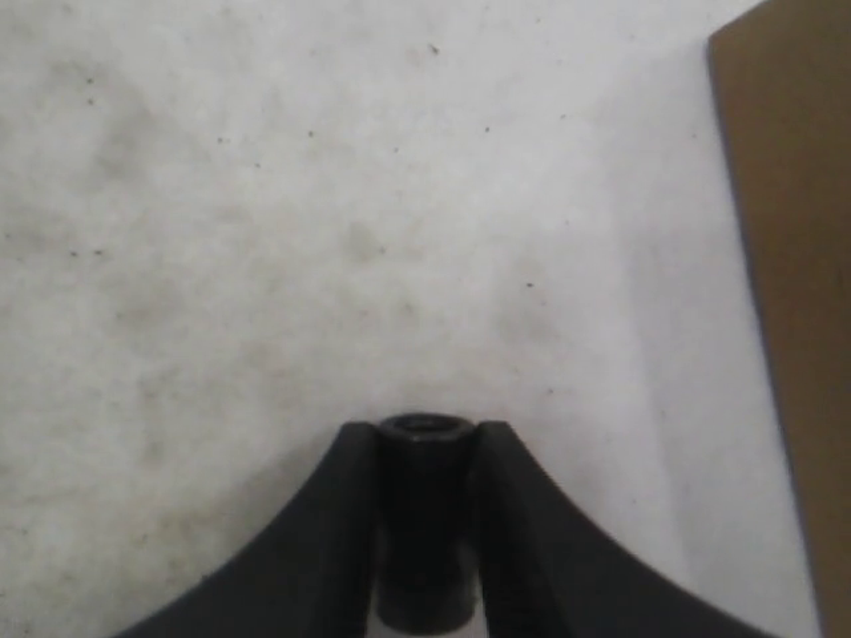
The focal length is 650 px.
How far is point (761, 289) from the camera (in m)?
0.136
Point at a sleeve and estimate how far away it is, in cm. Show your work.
Pixel: (426, 525)
Edges: (382, 524), (470, 524)
Span in pixels = 470 - 382 = 88 px
Physical span ≈ 1.4 cm
Depth = focal length · physical span / span in pixels = 650 · 1.4 / 88 = 10.3 cm
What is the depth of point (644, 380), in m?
0.133
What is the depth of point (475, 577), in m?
0.113
